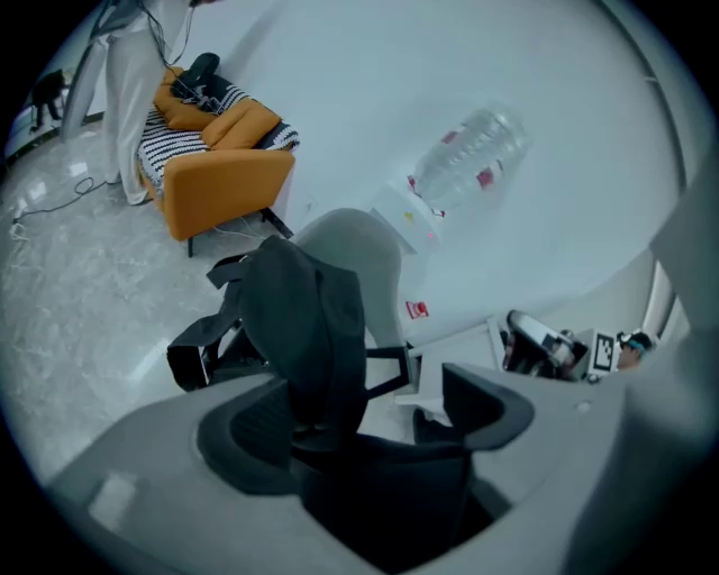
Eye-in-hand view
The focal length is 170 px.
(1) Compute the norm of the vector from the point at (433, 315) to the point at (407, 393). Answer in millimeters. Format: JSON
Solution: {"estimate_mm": 623}
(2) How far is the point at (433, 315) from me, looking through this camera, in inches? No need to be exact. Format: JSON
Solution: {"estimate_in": 44}
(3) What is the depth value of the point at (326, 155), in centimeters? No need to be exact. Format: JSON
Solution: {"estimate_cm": 75}
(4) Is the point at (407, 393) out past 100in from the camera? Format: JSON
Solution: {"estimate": false}
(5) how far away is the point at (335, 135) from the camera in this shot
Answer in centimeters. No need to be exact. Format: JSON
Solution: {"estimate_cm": 68}
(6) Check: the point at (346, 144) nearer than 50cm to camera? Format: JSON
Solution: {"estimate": false}
